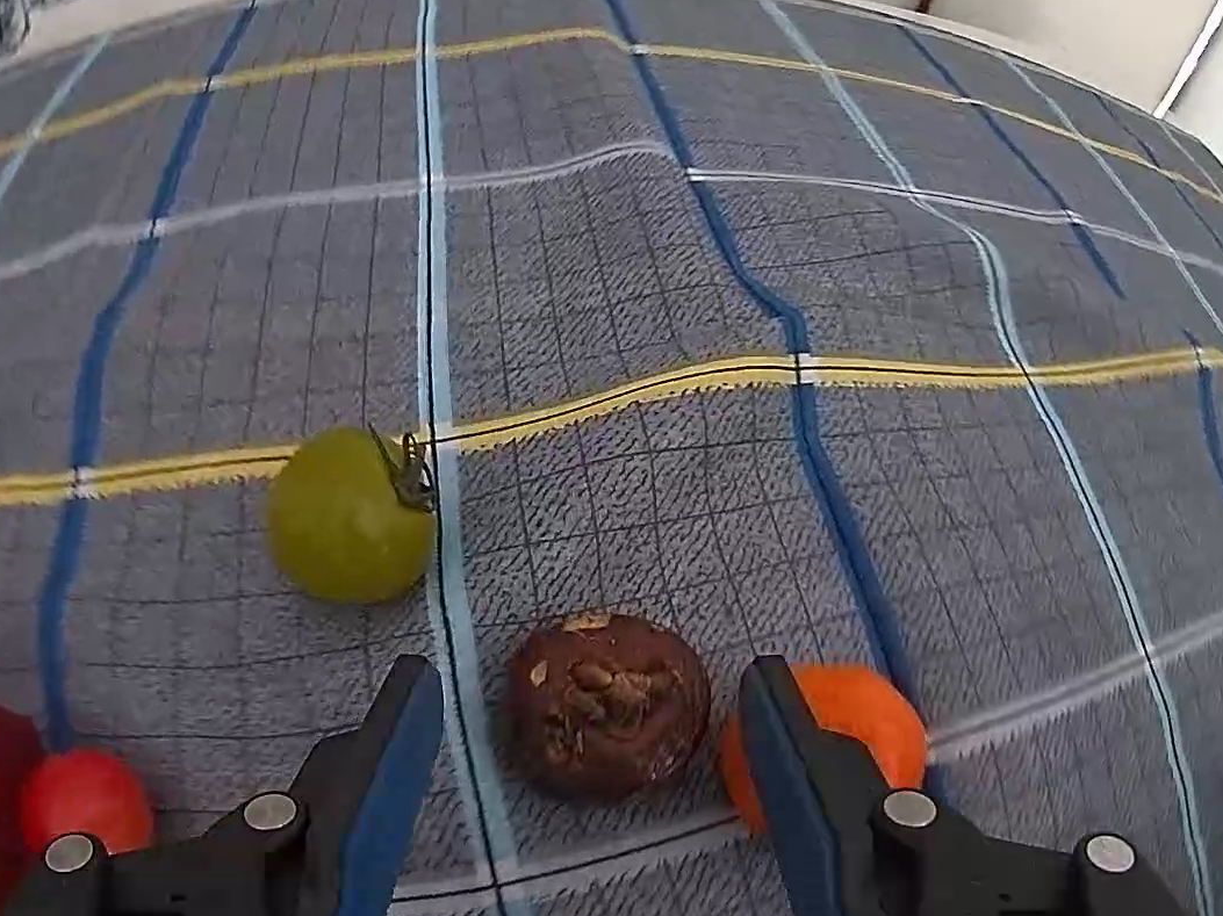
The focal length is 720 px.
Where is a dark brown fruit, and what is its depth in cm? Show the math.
Location: (609, 698)
Opposite edges: (508, 706), (709, 706)
Span in pixels = 709 - 508 = 201 px
True span ≈ 3.9 cm
Depth = focal length × true span / span in pixels = 720 × 3.9 / 201 = 14.0 cm
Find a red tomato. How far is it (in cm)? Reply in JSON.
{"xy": [86, 787], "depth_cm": 10.6}
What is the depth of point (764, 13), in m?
0.357
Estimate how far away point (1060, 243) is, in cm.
27.5
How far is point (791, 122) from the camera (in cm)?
28.5
